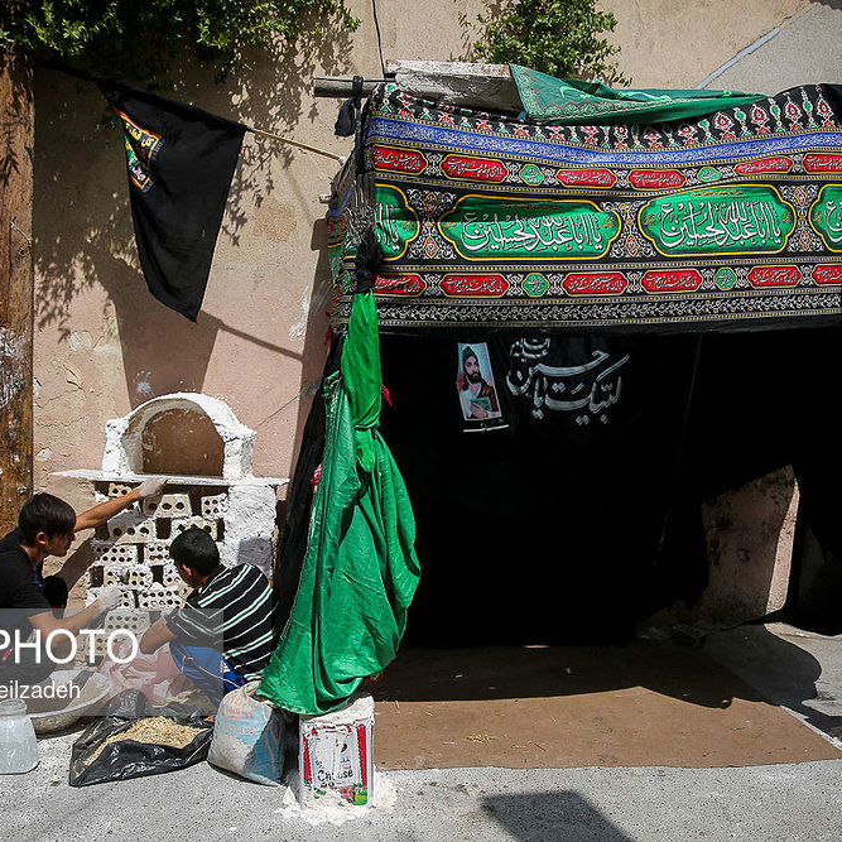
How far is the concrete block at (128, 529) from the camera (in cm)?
454.3
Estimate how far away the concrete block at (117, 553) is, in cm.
453.5
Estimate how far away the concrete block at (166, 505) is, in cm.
455.5
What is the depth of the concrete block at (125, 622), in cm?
450.4
